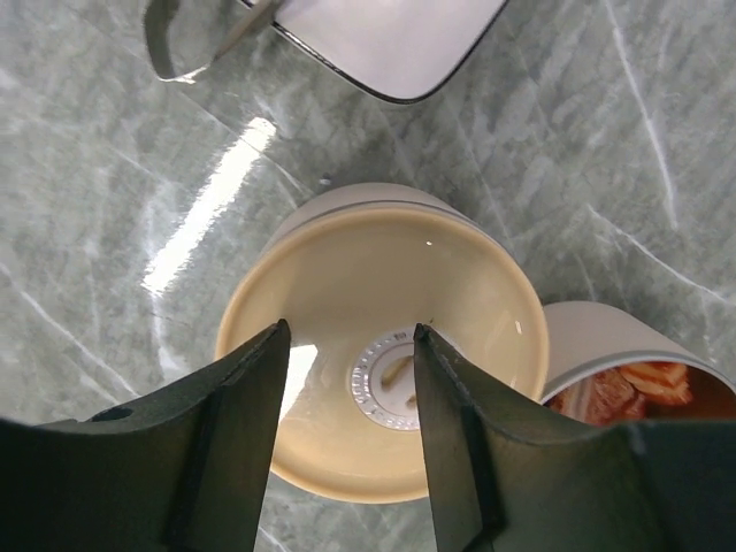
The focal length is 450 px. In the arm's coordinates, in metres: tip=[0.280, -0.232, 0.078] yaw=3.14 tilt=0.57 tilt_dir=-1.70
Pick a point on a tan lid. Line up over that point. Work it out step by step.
Tan lid: pixel (351, 278)
Spot straight below the gripper: (348, 332)
Offset right in the picture ≈ 0.001 m
Offset up in the picture ≈ 0.019 m
Picture right, in the arm's axes = (cos(yaw), sin(yaw)) = (cos(3.14), sin(3.14)) = (-1.000, 0.002)
Picture up, in the arm's axes = (-sin(yaw), cos(yaw)) = (-0.002, -1.000)
Move = offset right × picture right + offset up × picture up = 0.001 × (-1.000, 0.002) + 0.019 × (-0.002, -1.000) = (-0.001, -0.019) m
New position = tip + move = (0.280, -0.232) + (-0.001, -0.019) = (0.279, -0.251) m
Length of the move = √((-0.001)² + (-0.019)²) = 0.019 m
Lined up before moving (within 0.02 m)? 0.019 < 0.02, so yes
